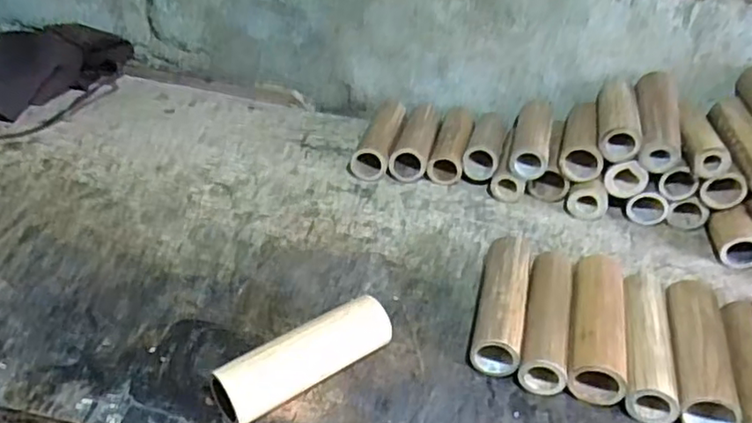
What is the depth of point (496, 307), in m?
0.674
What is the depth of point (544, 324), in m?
0.666
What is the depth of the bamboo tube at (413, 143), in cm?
98.0
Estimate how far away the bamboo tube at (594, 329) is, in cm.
68.1
